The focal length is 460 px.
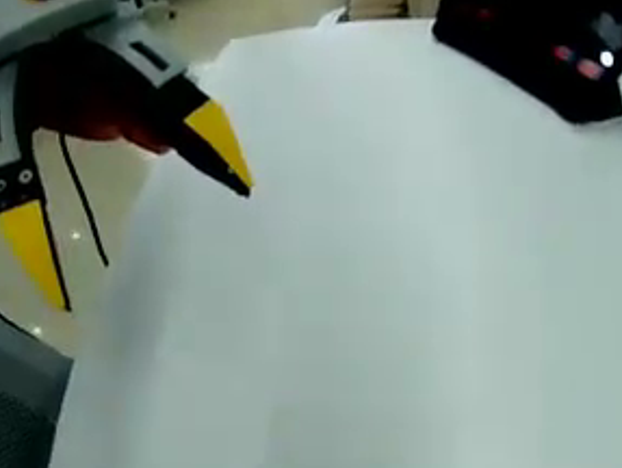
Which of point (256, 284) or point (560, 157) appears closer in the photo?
point (256, 284)

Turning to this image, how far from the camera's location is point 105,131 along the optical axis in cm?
22.8

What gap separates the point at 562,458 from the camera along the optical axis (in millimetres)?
173

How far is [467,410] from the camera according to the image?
201 millimetres

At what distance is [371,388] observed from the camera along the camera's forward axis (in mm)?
219

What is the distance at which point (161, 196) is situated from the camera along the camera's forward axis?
1.194ft

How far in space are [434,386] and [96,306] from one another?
233mm

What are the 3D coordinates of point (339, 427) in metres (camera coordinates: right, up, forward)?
(0.013, -0.094, 0.208)

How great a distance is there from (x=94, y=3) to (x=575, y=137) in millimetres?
355

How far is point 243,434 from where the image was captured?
215mm

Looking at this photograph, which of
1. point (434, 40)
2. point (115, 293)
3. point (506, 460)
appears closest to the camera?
point (506, 460)

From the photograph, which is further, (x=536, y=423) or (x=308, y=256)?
(x=308, y=256)

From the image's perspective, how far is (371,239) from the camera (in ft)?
0.943

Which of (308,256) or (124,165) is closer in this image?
(308,256)

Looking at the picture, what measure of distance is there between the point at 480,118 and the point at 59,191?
6.898 feet

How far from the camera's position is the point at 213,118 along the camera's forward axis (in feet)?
0.670

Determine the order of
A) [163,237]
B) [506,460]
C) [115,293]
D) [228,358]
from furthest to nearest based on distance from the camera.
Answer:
[163,237] → [115,293] → [228,358] → [506,460]

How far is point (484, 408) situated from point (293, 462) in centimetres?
9.9

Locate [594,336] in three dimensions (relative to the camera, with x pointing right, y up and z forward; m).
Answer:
(0.157, -0.051, 0.213)

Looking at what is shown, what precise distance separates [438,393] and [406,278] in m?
0.074

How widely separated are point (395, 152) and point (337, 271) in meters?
0.121

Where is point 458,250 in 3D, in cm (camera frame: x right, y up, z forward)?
(9.0, -0.8, 27.0)

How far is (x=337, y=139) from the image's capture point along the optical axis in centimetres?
36.9
